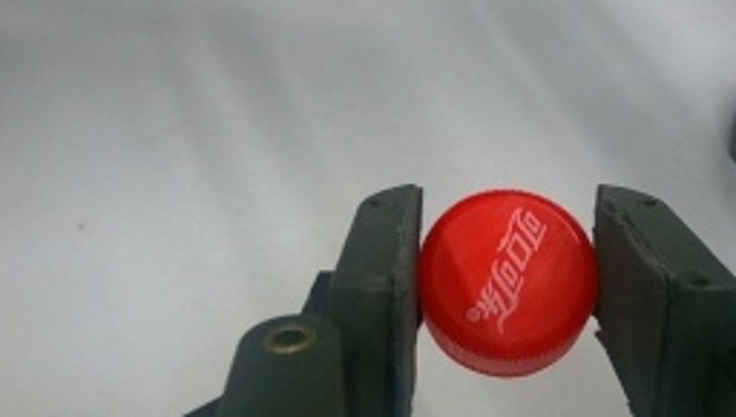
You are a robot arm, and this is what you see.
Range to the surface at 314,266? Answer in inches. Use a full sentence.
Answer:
Seen from the camera, the surface at 314,266 lies at a depth of 7.5 in.
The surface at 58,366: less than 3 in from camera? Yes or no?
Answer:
no
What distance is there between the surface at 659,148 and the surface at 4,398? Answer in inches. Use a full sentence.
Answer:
Between the surface at 659,148 and the surface at 4,398, the distance is 8.1 in.
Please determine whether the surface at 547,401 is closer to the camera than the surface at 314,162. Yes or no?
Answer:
yes
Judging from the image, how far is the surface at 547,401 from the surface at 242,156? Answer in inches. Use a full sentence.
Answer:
Going straight from the surface at 547,401 to the surface at 242,156 covers 4.8 in.
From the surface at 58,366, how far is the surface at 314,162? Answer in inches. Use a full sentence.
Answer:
The vector from the surface at 58,366 to the surface at 314,162 has a length of 3.6 in.
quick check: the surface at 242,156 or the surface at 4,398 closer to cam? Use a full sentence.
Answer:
The surface at 242,156 and the surface at 4,398 differ in depth, and the closer of them is the surface at 4,398.
